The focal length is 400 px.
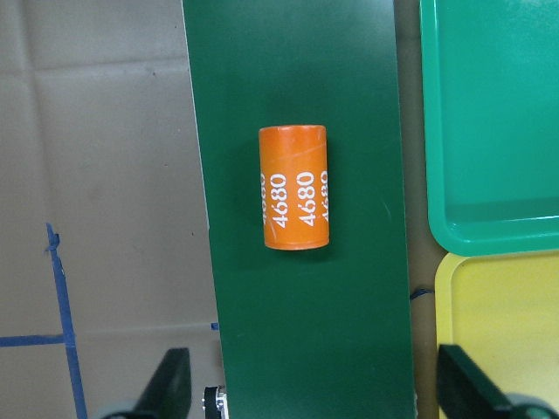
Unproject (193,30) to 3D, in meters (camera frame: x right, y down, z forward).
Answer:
(-0.064, -0.124, 0.282)

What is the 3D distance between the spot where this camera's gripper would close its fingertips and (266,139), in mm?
153

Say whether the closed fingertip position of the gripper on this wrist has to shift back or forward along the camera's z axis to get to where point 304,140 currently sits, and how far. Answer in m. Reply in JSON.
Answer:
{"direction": "forward", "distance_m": 0.104}

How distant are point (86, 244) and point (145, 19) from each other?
0.211 m

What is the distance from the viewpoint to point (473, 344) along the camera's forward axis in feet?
1.279

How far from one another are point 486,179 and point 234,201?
0.765 ft

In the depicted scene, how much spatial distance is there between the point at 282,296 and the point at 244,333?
0.041 meters

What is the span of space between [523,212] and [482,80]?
0.414ft

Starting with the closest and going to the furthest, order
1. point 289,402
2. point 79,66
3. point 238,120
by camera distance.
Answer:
point 238,120 → point 289,402 → point 79,66

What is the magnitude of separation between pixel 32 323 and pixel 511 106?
1.609 ft

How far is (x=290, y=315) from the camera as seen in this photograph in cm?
31.1

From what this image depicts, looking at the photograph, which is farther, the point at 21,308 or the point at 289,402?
the point at 21,308

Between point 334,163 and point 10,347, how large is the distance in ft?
1.187

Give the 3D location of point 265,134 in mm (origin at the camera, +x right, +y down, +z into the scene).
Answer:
(-13, -48, 269)

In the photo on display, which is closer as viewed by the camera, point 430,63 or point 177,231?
point 430,63

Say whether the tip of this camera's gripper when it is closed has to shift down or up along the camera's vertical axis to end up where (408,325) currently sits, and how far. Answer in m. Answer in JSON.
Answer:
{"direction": "down", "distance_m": 0.032}

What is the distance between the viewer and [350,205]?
0.984 ft

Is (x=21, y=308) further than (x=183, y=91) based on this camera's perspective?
Yes

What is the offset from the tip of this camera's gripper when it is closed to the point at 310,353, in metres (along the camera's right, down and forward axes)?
(0.009, 0.055, 0.156)

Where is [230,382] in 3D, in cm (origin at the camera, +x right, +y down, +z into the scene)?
(-4.3, 13.8, 31.7)

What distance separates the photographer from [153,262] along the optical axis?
0.380 metres

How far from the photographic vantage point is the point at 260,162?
0.280 metres

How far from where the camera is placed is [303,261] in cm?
30.5

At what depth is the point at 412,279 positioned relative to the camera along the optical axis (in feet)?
1.255

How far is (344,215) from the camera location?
301mm

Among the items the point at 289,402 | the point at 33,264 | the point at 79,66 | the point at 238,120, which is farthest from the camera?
the point at 33,264

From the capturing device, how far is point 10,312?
386 millimetres
